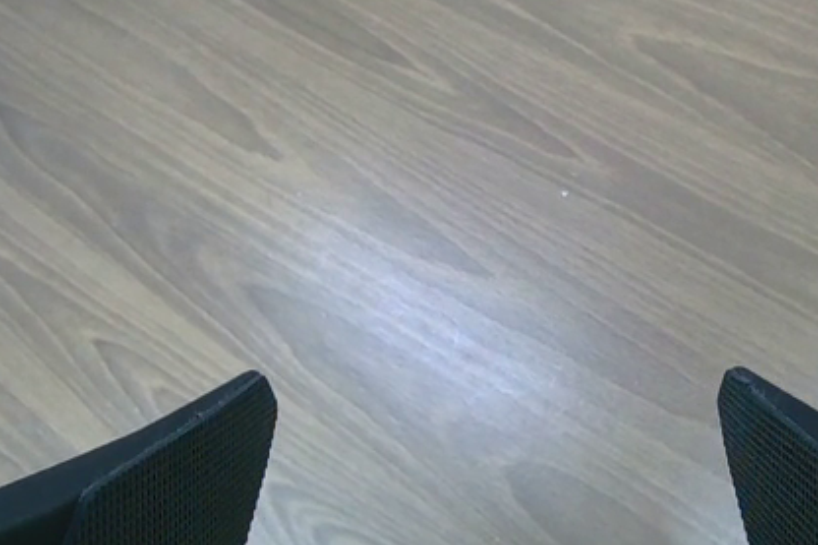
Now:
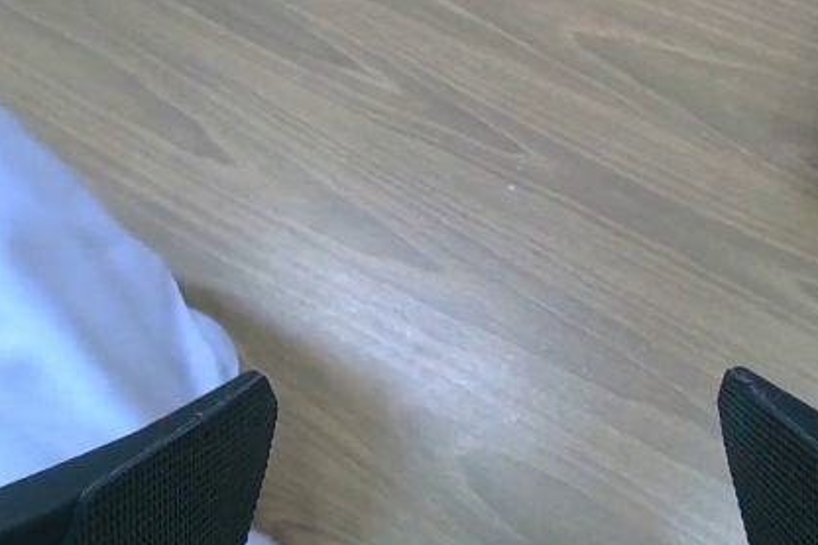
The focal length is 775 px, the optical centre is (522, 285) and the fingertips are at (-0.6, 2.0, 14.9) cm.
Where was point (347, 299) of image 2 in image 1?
[394, 301]
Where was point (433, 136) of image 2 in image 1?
[486, 138]
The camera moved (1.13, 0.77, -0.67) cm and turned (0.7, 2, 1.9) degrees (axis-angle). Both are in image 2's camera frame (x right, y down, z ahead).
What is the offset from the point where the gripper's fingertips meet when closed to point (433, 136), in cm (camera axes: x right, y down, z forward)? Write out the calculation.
Match in image 1: (486, 138)
Lens distortion: small
Without the rotation = (486, 138) rotated by (-0.7, -2, -1.9) degrees = (454, 149)
Parallax in x = 454 - 433 = 21 px
Pixels from centre = 454 - 522 = -68 px
Depth = (focal length * move right - pixels from centre * move ahead) / parallax = (775 * 1.13 - (-68) * (-0.67)) / 21 = (875.75 - 45.56) / 21 = 830.19 / 21 = 39.5 cm
Right of the camera = (x - centre x) * depth / focal length = (433 - 522) * 39.5 / 775 = -4.5 cm
Down from the camera = (y - centre y) * depth / focal length = (136 - 285) * 39.5 / 775 = -7.6 cm
Offset = (right, down, depth) - fingertips = (-4.5, -7.6, 39.5) - (-0.6, 2.0, 14.9) = (-3.9, -9.6, 24.6) cm
Between the fingers? no
